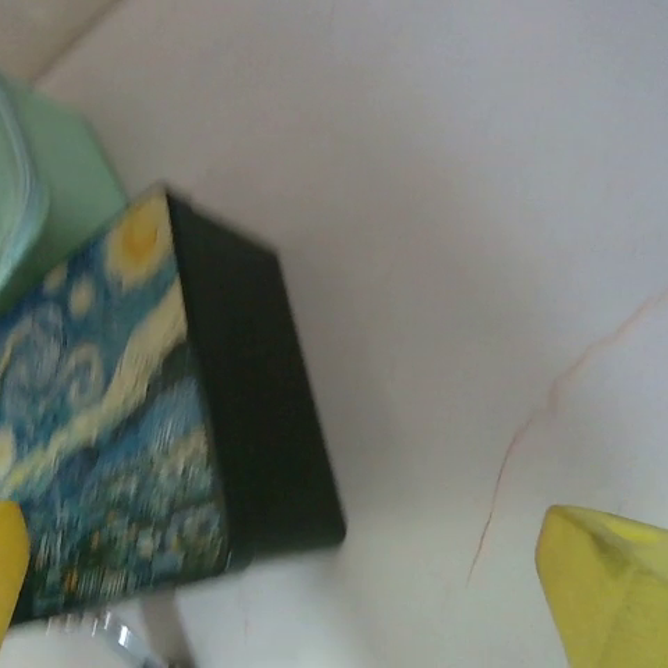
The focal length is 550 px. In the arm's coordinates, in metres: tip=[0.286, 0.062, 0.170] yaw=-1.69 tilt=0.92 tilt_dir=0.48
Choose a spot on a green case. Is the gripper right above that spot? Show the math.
Green case: pixel (10, 184)
Where the gripper would land: (517, 501)
Gap right in the image ≈ -0.274 m
Gap up in the image ≈ 0.192 m
Image right, in the arm's axes = (cos(yaw), sin(yaw)) = (cos(-1.69), sin(-1.69)) = (-0.119, -0.993)
Image up, in the arm's axes = (-sin(yaw), cos(yaw)) = (0.993, -0.119)
Move = gap right × image right + gap up × image up = -0.274 × (-0.119, -0.993) + 0.192 × (0.993, -0.119) = (0.223, 0.249) m
Target = tip + move = (0.286, 0.062) + (0.223, 0.249) = (0.509, 0.311) m
Length of the move = √(0.223² + 0.249²) = 0.334 m
Lined up (within 0.02 m)? 0.334 ≥ 0.02, so no
